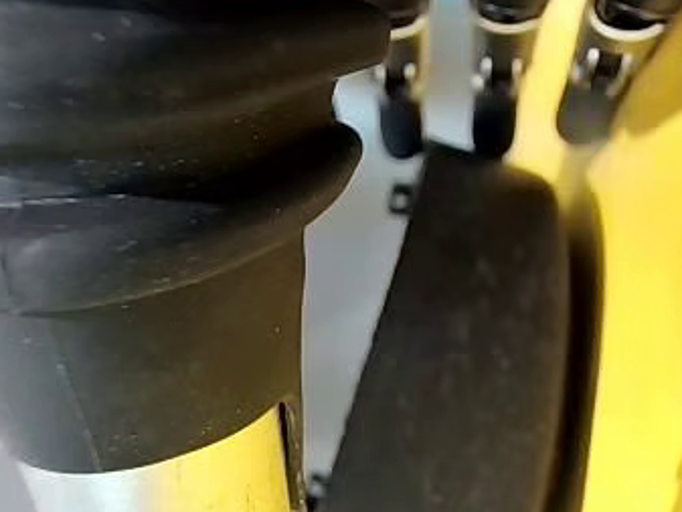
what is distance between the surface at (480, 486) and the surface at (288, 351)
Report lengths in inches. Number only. 4.4
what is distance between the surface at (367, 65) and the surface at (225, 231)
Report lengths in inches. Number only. 0.9
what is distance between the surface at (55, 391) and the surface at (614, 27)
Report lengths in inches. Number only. 4.8
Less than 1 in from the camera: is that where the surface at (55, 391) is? No
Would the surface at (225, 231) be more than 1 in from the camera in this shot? Yes
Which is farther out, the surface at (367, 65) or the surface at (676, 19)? surface at (676, 19)
